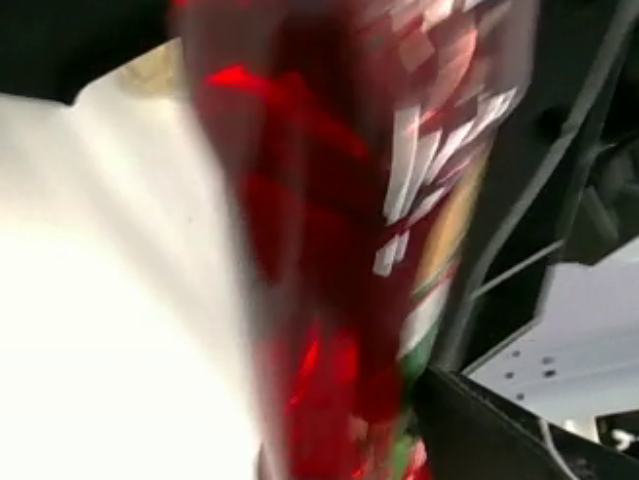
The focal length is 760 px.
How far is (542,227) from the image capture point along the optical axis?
220mm

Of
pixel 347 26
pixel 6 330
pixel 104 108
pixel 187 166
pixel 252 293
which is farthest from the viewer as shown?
pixel 187 166

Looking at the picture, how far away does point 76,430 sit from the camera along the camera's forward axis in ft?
1.335

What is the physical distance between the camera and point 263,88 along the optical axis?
109mm

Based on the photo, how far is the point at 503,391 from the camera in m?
0.582

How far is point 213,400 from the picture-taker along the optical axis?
53.8cm

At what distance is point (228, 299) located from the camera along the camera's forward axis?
59.0 centimetres

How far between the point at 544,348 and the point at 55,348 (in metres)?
0.353

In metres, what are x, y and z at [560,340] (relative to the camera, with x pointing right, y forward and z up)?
(0.171, 0.573, -0.073)

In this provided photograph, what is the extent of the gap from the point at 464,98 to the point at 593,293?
764mm

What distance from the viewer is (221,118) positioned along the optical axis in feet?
0.374

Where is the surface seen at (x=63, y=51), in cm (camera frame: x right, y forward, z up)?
(-13.9, 40.3, 10.2)

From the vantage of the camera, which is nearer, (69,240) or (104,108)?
(69,240)

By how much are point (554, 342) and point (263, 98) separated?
505 millimetres

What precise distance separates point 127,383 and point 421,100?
38.4 centimetres

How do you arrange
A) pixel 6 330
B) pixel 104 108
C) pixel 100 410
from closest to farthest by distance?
pixel 6 330
pixel 100 410
pixel 104 108

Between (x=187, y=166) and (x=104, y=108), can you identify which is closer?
(x=104, y=108)

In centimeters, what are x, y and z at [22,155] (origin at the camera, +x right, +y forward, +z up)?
(-16.9, 41.7, 4.9)

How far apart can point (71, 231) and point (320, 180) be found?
0.355 metres

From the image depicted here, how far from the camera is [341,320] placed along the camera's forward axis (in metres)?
0.132

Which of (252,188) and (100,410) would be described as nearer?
(252,188)

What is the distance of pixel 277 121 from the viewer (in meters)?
0.111
